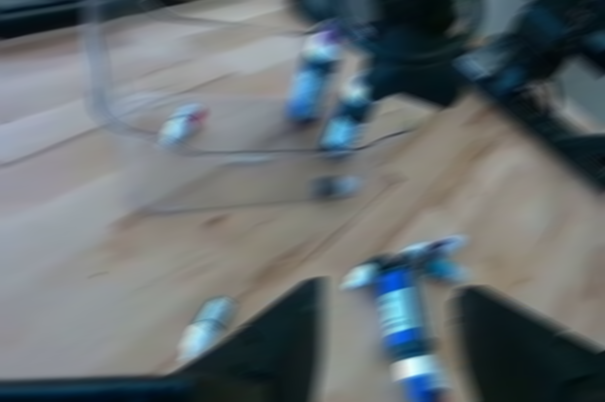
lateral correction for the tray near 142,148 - left
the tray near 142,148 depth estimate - 375 mm
